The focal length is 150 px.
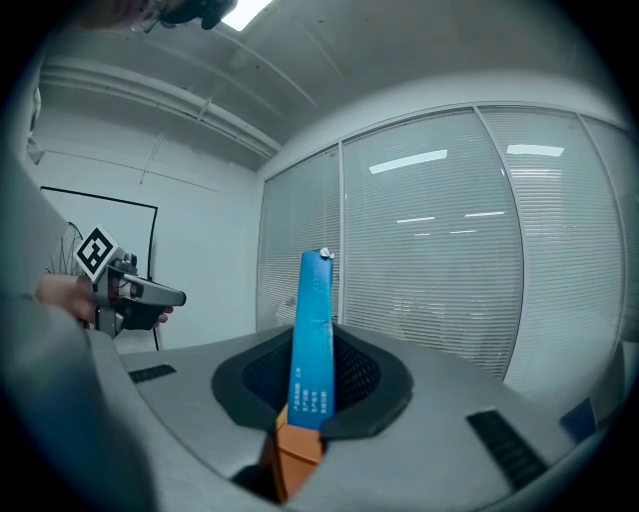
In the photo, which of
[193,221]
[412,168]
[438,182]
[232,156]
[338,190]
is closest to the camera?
[438,182]

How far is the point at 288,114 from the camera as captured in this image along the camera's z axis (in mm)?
1693

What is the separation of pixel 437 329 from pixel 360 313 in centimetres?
48.1

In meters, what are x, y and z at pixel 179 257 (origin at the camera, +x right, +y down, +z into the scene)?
(-1.402, 0.047, 1.192)

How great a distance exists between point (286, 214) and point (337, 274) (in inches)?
32.61

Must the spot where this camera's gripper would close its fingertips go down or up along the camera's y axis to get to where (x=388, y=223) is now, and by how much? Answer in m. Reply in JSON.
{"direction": "up", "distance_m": 0.238}

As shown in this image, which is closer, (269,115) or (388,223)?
(388,223)

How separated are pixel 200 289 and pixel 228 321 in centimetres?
48.2

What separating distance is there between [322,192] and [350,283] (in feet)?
2.549

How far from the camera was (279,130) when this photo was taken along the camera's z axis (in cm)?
175.6

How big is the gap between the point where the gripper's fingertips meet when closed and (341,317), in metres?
1.006

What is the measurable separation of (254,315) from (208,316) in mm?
549

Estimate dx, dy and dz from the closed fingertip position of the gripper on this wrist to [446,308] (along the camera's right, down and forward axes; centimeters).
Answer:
(70.2, 25.0, 54.5)

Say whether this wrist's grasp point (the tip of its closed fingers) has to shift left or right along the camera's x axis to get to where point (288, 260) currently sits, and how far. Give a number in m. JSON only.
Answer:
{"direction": "left", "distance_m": 0.289}

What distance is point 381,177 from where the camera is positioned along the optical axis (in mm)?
935

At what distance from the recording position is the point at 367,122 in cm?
101.2

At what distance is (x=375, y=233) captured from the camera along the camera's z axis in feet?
3.085

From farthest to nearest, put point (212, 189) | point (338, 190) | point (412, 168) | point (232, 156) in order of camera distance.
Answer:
point (232, 156) → point (212, 189) → point (338, 190) → point (412, 168)

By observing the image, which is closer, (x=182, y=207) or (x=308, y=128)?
(x=182, y=207)

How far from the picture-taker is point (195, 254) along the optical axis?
132.1 centimetres

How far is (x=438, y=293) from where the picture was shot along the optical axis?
2.257ft

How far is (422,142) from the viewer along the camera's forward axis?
76.6cm

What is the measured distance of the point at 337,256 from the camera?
1101 mm

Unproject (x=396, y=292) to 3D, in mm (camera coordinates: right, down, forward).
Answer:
(464, 237, 830)

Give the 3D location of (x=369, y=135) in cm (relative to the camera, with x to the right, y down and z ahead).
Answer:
(40.7, -94.2, 100.1)

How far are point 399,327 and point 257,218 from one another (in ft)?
5.953

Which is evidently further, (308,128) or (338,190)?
(308,128)
